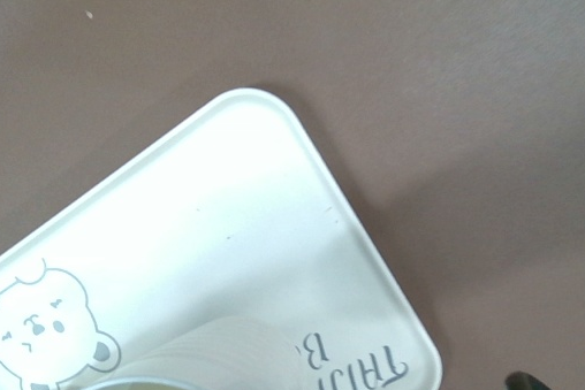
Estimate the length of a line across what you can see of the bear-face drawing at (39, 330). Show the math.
Actual span ~ 7.7 cm
Endpoints: (12, 284), (68, 379)
Apparent span = sqrt((68 - 12)**2 + (379 - 284)**2) = 110 px
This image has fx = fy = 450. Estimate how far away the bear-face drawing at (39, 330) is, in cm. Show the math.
Depth = focal length * actual span / apparent span = 450 * 7.7 / 110 = 31.5 cm
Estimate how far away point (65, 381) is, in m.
0.320
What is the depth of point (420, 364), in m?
0.279
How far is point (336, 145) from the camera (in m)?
0.255
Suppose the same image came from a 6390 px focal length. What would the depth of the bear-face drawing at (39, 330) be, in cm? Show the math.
Depth = focal length * actual span / apparent span = 6390 * 7.7 / 110 = 447.3 cm
